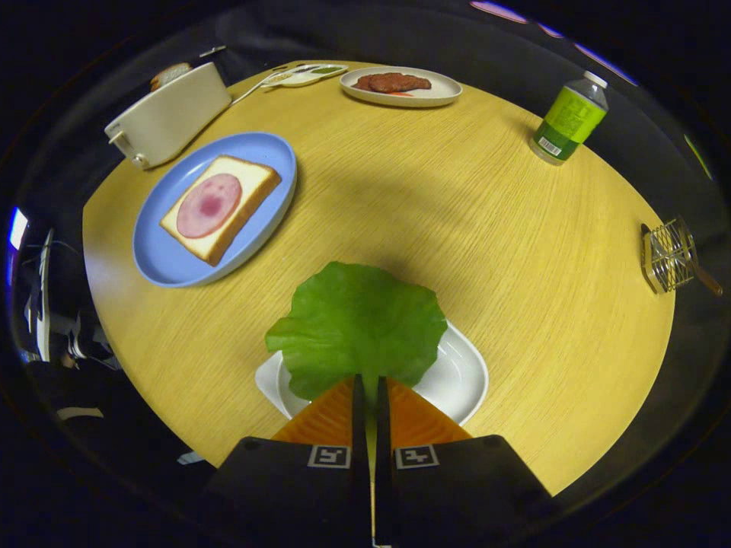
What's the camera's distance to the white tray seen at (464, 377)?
16 centimetres
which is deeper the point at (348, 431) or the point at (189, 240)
The point at (189, 240)
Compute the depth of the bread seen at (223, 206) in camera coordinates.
20 centimetres
